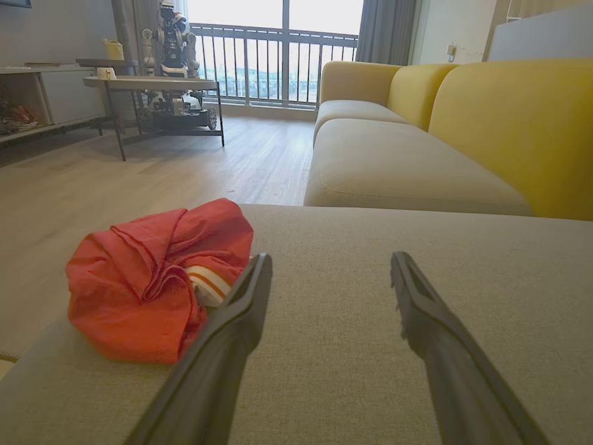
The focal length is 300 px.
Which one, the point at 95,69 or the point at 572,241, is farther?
the point at 95,69

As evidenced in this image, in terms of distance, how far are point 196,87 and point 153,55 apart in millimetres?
894

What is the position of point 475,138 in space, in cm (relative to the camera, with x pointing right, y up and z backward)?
(65.5, 31.1, -104.2)

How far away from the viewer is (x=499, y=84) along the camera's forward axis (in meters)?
0.932

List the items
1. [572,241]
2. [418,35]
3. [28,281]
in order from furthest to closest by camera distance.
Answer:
[418,35] > [28,281] > [572,241]

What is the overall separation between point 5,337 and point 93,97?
2.184 m

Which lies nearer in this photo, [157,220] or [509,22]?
[157,220]

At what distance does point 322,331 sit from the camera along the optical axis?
0.891 feet

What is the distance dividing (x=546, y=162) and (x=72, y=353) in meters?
0.953

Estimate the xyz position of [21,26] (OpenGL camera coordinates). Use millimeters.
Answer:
(-1862, 1327, -2060)

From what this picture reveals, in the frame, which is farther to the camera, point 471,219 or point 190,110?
point 190,110

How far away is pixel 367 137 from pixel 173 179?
108.4cm

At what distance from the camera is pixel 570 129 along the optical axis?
0.622 m

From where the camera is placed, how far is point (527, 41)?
1.183 metres

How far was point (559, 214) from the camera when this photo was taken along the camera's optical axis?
26.07 inches

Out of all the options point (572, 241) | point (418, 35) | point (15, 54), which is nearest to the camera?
point (572, 241)

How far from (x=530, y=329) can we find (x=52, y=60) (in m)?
3.206

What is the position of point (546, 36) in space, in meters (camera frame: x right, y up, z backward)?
(1.002, 0.751, -1.066)

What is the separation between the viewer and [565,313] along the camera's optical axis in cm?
27.9

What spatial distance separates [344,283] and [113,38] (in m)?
3.609

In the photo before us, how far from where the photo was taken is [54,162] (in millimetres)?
1932

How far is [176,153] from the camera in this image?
2157 mm

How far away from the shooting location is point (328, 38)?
10.866 feet
